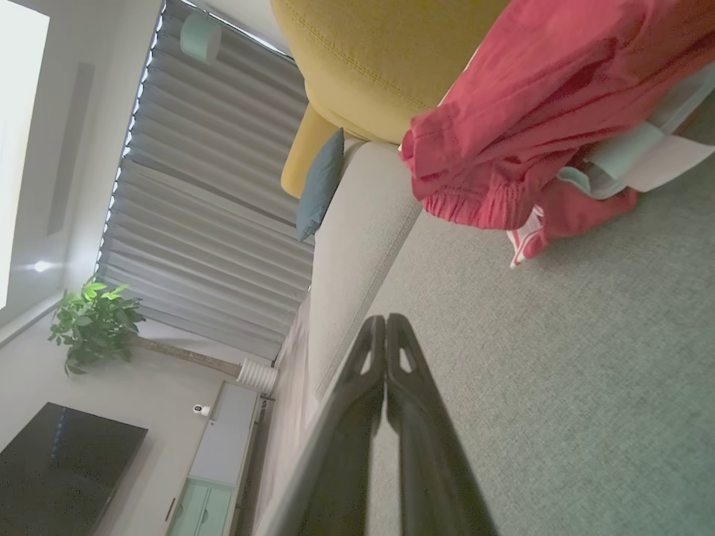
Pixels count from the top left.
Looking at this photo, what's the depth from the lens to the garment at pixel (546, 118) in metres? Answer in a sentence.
The garment at pixel (546, 118) is at a depth of 0.14 m.

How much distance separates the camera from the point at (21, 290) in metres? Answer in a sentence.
Seen from the camera, the point at (21, 290) lies at a depth of 3.29 m.

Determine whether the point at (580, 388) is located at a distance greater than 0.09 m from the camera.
Yep.

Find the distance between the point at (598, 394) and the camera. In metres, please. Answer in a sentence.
Measured from the camera, the point at (598, 394) is 0.14 m away.

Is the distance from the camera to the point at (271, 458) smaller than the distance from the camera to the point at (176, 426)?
Yep.

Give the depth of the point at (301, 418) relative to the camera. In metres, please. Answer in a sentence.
The point at (301, 418) sits 2.18 m from the camera.

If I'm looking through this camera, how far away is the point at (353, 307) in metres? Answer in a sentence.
Seen from the camera, the point at (353, 307) lies at a depth of 0.70 m.

